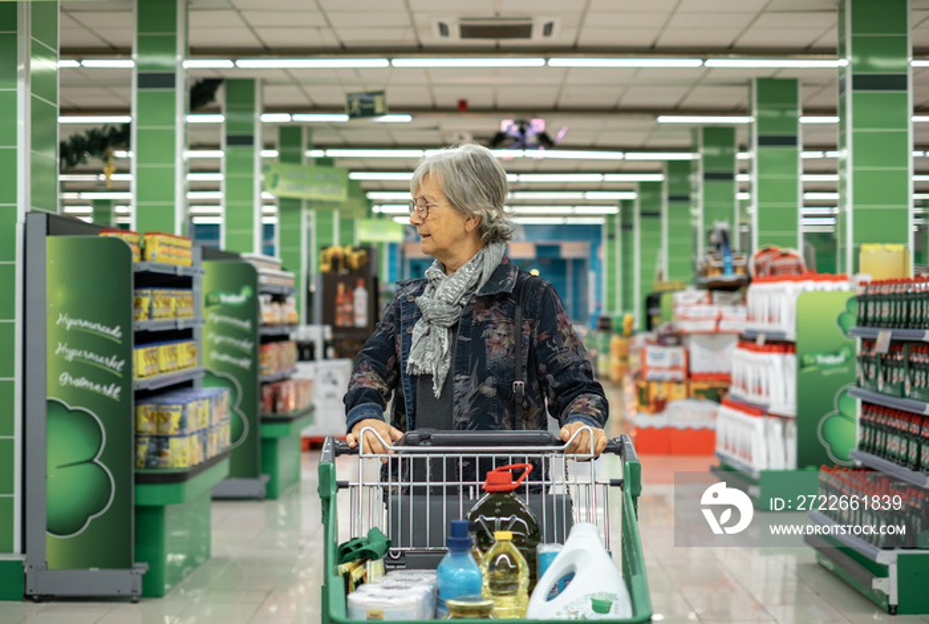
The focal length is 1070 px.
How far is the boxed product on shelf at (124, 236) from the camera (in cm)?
560.5
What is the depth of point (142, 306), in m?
5.52
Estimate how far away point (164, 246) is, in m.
5.84
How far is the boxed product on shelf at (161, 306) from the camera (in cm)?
580.1
